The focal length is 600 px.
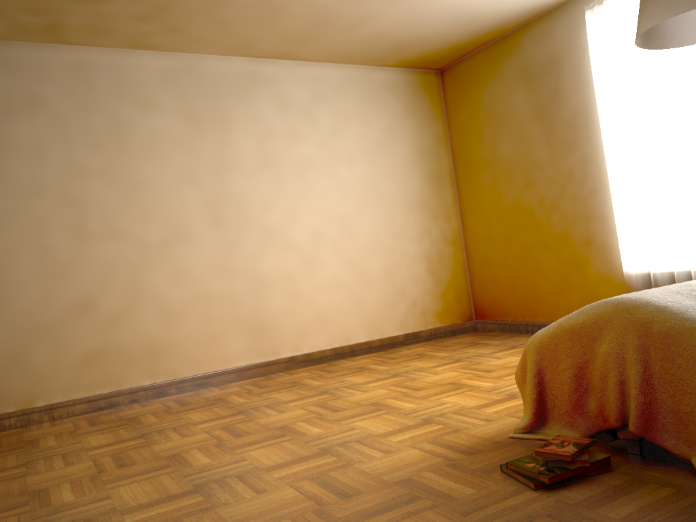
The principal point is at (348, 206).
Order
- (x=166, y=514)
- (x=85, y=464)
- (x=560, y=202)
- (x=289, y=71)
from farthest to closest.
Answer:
(x=289, y=71)
(x=560, y=202)
(x=85, y=464)
(x=166, y=514)

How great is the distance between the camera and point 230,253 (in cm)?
449

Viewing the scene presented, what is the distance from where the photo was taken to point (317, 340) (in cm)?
473

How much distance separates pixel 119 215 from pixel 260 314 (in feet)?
4.09

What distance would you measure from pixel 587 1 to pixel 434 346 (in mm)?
2845

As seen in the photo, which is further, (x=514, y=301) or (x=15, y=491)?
(x=514, y=301)

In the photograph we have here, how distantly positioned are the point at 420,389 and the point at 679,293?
167 cm

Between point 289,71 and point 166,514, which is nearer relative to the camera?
point 166,514

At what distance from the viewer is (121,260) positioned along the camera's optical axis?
411cm

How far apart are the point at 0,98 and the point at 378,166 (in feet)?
9.49

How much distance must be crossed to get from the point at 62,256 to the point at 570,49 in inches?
152

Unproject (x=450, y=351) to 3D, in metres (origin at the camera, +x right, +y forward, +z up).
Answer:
(0.77, 4.50, -1.09)

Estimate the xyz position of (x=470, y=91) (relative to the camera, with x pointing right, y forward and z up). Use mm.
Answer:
(1102, 5393, 1038)

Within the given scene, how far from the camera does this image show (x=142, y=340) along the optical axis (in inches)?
162

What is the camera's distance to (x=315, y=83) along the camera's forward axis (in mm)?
5068

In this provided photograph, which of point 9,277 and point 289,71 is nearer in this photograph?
point 9,277

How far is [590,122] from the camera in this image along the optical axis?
4324 mm

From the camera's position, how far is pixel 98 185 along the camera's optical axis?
162 inches

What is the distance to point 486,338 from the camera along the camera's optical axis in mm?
4927

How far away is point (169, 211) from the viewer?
4.32 m

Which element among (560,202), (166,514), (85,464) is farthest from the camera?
(560,202)

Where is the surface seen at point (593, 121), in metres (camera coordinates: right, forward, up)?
(1.76, 4.30, 0.61)

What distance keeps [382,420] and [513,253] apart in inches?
104
